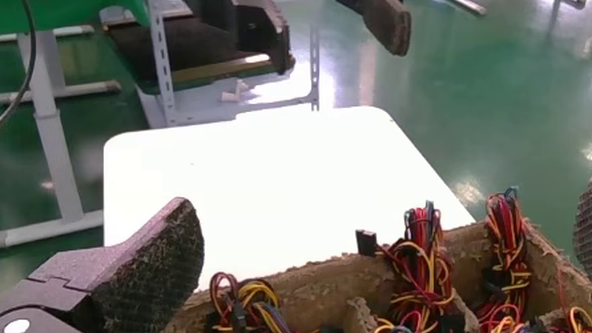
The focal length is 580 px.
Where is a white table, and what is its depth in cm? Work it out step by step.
Position in the image: (260, 176)
Endpoints: (105, 218), (428, 164)
Size in pixels = √((428 − 105)² + (218 − 164)²) = 327 px
Actual size ≈ 52.9 cm
Depth = focal length × actual size ÷ size in pixels = 580 × 52.9 ÷ 327 = 93.8 cm
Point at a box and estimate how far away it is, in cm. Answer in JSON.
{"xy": [322, 285], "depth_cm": 46.5}
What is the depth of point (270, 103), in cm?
176.7
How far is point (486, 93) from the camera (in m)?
2.60
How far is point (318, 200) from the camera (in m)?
0.92
